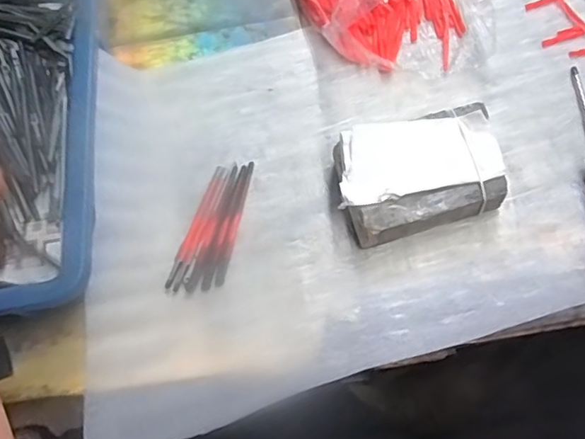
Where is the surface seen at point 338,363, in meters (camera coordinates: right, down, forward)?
(0.033, 0.097, 0.385)

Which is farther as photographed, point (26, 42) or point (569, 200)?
point (26, 42)

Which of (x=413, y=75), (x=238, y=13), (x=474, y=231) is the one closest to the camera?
(x=474, y=231)

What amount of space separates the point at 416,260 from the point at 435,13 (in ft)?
0.800

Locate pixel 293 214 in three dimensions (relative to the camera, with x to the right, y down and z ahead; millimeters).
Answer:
(2, -5, 446)

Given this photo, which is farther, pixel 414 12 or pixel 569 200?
pixel 414 12

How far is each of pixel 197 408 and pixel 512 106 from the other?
0.346 m

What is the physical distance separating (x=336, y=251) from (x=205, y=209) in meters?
0.109

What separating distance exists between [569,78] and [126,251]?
405 millimetres

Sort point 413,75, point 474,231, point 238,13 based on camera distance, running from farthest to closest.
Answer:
point 238,13, point 413,75, point 474,231

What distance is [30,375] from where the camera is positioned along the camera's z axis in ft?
1.345

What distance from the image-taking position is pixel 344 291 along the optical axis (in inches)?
16.27

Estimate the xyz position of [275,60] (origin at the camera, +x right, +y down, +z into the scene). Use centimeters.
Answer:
(-1.5, -14.4, 48.9)

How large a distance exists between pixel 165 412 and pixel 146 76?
0.274 meters

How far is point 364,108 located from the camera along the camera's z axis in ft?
1.558

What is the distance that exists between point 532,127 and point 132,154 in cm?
33.8

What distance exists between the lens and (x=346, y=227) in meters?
0.437

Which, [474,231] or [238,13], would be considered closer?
[474,231]

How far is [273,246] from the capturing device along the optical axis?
0.439 metres

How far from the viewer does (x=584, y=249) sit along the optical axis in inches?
16.23

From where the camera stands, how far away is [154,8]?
0.529m

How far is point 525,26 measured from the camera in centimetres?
49.1

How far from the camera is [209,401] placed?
1.265ft
